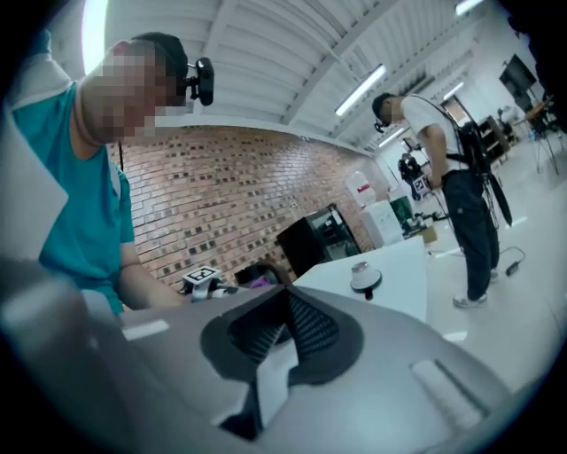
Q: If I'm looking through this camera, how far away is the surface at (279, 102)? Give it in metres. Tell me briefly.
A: Looks like 1.71 meters.
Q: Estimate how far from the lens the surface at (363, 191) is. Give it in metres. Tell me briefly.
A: Roughly 1.39 meters from the viewpoint.
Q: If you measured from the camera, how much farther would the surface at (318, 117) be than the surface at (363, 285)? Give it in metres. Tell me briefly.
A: by 2.04 meters
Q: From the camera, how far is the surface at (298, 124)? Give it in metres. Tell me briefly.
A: It's 2.32 meters away.
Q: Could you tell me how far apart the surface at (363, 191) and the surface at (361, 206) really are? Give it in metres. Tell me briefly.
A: Around 0.18 meters.
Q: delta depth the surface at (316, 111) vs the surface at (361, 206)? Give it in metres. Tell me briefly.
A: 0.67 meters.
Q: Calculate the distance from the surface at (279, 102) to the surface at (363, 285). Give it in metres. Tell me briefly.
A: 2.51 meters or so.
